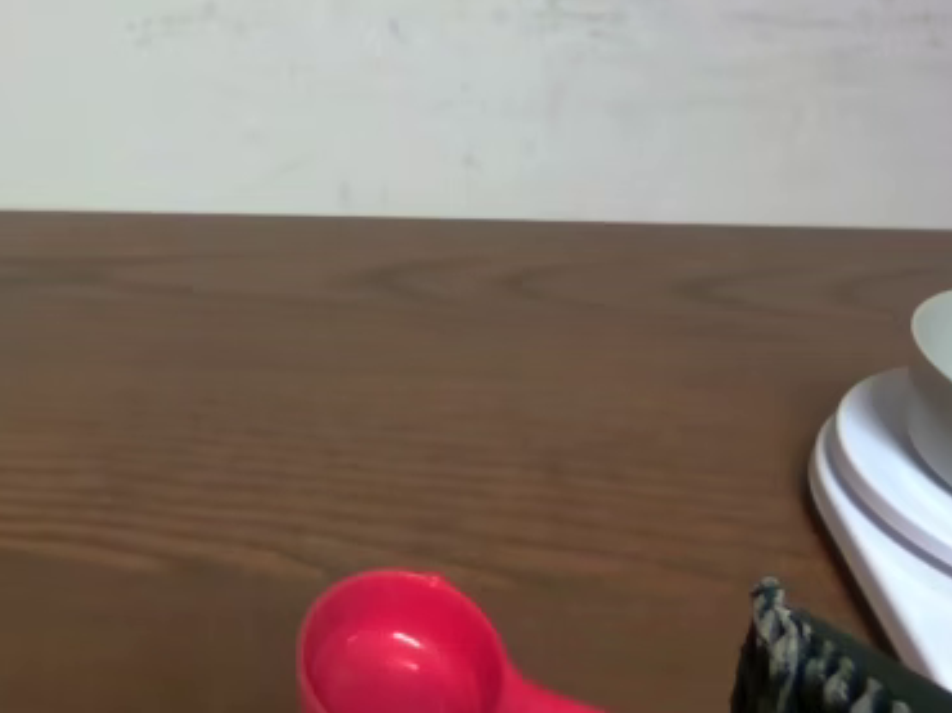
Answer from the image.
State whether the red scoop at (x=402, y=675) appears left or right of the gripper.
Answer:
That's right.
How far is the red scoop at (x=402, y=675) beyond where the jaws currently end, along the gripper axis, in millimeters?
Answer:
The red scoop at (x=402, y=675) is 129 millimeters ahead.
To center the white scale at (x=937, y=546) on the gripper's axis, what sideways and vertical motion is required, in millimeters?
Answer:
The in-plane displacement from the gripper axis to the white scale at (x=937, y=546) amounts to 197 millimeters right and 112 millimeters down.
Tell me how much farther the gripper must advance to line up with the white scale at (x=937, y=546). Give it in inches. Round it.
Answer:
That'd be 6 inches.
